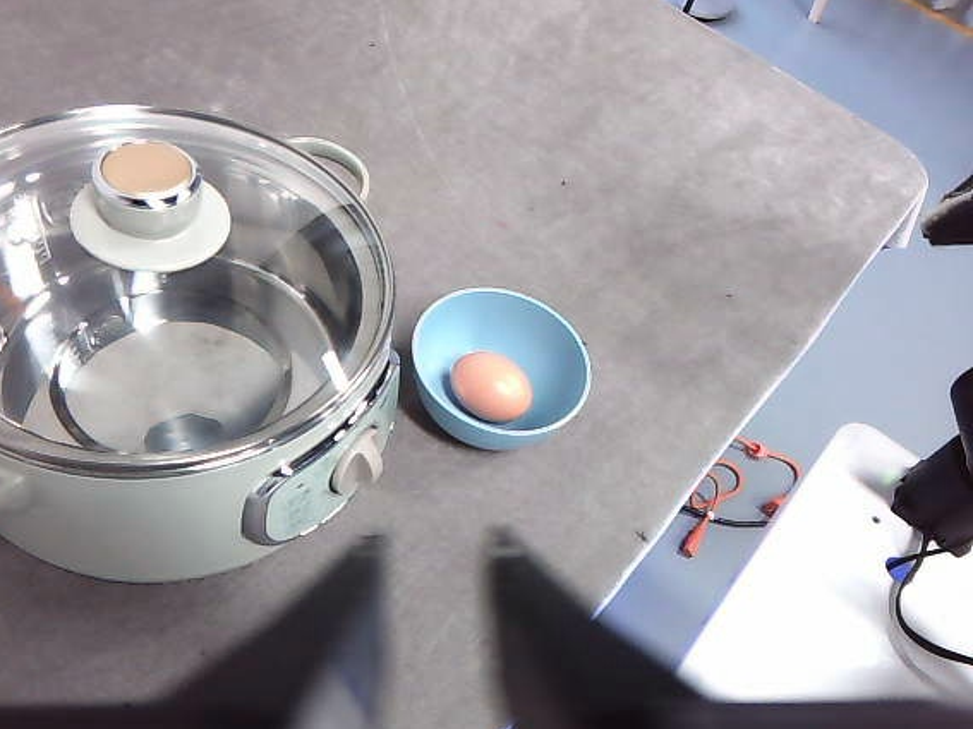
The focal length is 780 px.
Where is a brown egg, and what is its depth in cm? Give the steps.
Pixel: (493, 385)
Opposite edges: (467, 355), (515, 419)
Span in the image = √((515 − 467)² + (419 − 355)²) = 80 px
Real span ≈ 5.4 cm
Depth = focal length × real span ÷ span in the image = 780 × 5.4 ÷ 80 = 52.6 cm
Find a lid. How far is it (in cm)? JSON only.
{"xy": [132, 307], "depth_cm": 47.2}
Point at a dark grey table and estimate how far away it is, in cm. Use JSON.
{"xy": [594, 139], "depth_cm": 74.0}
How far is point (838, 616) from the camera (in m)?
0.531
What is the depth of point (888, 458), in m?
0.615
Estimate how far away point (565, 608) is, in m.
0.100
